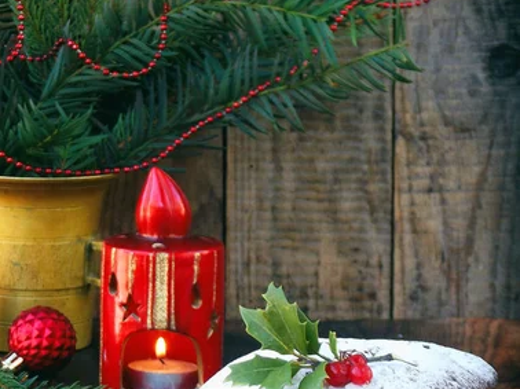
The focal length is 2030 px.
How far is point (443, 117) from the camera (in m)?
1.396
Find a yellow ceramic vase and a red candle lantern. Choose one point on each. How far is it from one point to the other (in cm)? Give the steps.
Yellow ceramic vase: at (29, 248), depth ~ 124.0 cm
Red candle lantern: at (161, 300), depth ~ 113.1 cm
Difference across the image ~ 8.8 cm
Depth difference = 124.0 - 113.1 = 10.9 cm
Total distance = sqrt(difference across the image**2 + depth difference**2) = sqrt(8.8**2 + 10.9**2) = 14.0 cm
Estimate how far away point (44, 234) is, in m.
1.239
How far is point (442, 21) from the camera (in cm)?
138.3
